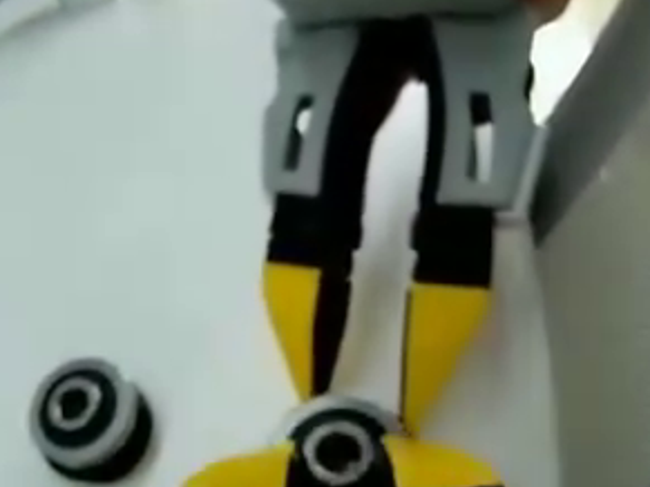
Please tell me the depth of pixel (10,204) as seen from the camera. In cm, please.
25 centimeters.
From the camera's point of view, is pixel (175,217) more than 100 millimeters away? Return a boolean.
True
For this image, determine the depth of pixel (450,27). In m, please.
0.13 meters.
